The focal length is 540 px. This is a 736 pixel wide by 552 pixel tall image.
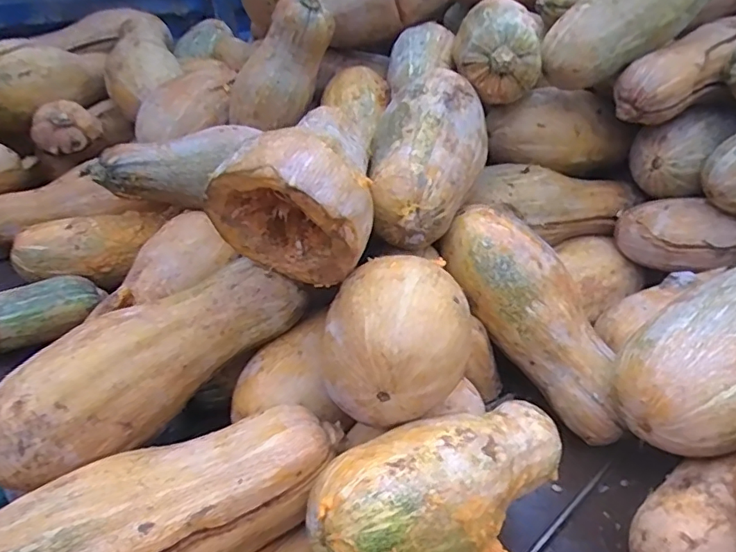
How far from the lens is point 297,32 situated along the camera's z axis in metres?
0.780

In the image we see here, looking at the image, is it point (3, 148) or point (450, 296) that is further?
point (3, 148)

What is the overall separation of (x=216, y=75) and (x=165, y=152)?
0.633 ft

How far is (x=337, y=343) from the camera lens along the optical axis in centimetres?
45.6

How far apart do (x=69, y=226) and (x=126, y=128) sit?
0.290 m

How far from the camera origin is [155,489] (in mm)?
411

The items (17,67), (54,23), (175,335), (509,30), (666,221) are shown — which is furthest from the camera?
(54,23)

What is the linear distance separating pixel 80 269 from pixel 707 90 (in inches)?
34.38

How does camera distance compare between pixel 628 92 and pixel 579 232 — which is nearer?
pixel 628 92

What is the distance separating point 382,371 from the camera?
1.385 ft

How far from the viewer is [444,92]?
627mm

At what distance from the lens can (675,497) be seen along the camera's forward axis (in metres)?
0.467

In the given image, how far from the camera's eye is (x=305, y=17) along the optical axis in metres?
0.771

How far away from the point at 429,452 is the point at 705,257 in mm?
504

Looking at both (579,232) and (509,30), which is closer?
(509,30)

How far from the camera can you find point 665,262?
0.707 metres

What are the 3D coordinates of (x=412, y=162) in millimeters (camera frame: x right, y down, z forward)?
(49, -124, 582)

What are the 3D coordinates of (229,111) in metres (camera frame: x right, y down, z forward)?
(-0.229, -0.273, 0.901)

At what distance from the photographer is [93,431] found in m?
0.467

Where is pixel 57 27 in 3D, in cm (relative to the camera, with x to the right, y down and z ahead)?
(-61.1, -49.1, 108.8)

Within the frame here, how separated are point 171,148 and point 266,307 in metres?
0.366

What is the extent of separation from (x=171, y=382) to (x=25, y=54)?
2.279 feet

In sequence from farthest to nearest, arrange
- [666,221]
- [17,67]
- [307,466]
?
[17,67]
[666,221]
[307,466]
